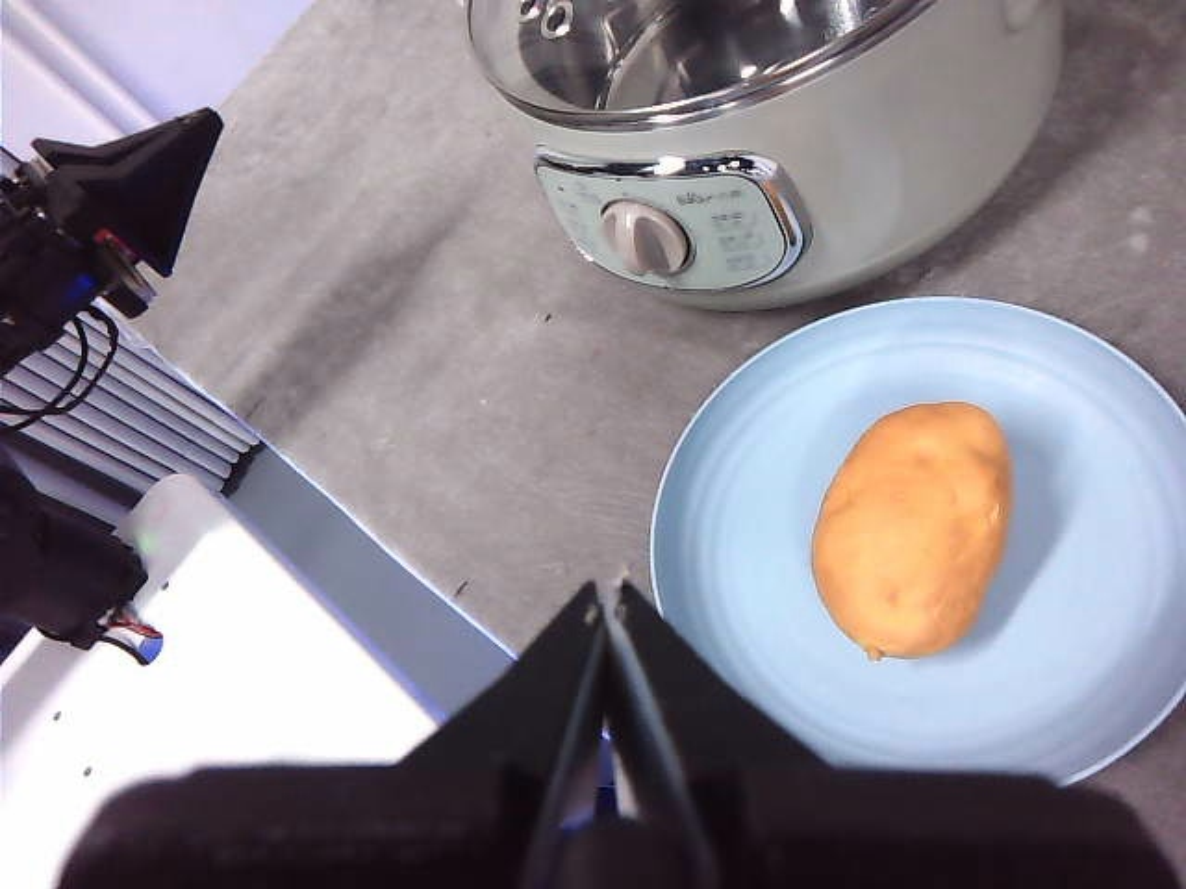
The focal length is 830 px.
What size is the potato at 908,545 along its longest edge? approximately 88 mm
